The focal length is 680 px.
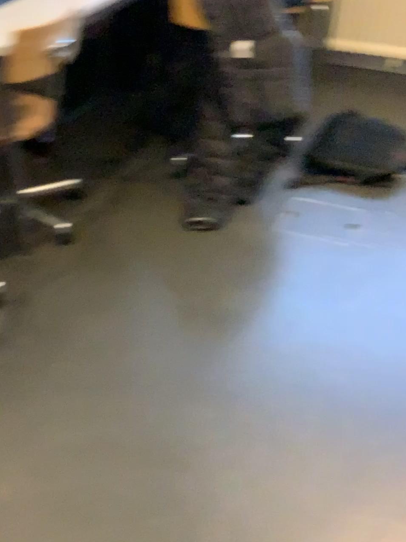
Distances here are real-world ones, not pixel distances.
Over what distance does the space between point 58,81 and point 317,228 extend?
1111 millimetres

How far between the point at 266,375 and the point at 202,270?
0.56 meters

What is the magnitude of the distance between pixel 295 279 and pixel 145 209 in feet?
2.33

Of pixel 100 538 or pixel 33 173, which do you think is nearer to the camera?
pixel 100 538

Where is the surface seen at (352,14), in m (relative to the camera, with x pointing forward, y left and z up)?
(3.94, -0.85, 1.45)

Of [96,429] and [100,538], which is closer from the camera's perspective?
[100,538]

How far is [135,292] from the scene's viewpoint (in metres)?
2.28

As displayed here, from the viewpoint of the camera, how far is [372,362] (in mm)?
2035

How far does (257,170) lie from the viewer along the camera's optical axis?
8.90 ft

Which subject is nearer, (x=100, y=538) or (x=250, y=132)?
(x=100, y=538)

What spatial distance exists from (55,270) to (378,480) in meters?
1.27

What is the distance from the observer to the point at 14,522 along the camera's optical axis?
1.54 metres

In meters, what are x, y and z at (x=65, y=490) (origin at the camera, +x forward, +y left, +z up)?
(1.61, 0.33, -0.52)

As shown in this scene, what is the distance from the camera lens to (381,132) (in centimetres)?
303

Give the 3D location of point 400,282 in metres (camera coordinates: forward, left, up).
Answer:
(2.37, -0.68, -0.04)

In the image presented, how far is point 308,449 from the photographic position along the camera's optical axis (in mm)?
1753

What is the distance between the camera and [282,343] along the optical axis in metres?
2.09

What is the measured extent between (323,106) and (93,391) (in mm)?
2441

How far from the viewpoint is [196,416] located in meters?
1.83

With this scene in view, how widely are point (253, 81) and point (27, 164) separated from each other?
91 cm

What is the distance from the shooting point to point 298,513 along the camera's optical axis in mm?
1590

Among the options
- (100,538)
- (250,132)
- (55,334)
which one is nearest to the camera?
(100,538)

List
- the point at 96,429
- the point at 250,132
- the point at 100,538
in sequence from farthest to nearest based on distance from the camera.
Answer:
the point at 250,132, the point at 96,429, the point at 100,538
